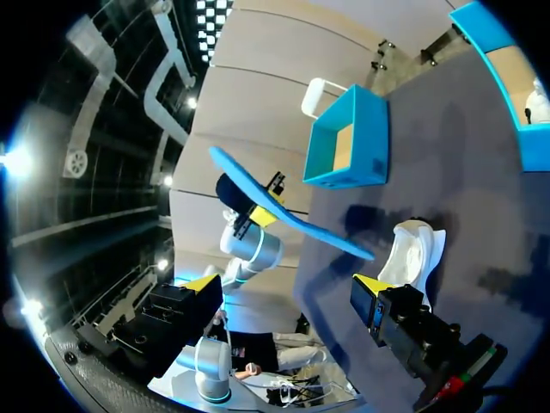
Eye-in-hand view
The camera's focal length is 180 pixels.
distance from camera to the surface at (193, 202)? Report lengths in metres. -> The surface at (193, 202) is at a depth of 1.607 metres.
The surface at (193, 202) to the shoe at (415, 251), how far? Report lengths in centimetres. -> The distance of the surface at (193, 202) from the shoe at (415, 251) is about 176.8 centimetres.
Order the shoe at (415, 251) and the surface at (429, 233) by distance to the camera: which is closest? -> For the shoe at (415, 251) versus the surface at (429, 233), closer to the camera is the surface at (429, 233).
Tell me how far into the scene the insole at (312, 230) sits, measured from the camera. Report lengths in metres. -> In camera coordinates, the insole at (312, 230) has a depth of 0.209 metres.
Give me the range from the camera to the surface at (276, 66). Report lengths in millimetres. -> From the viewpoint of this photo, the surface at (276, 66) is 1495 millimetres away.
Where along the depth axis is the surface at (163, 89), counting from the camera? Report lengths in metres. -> Along the camera's viewing axis, the surface at (163, 89) is 3.417 metres out.
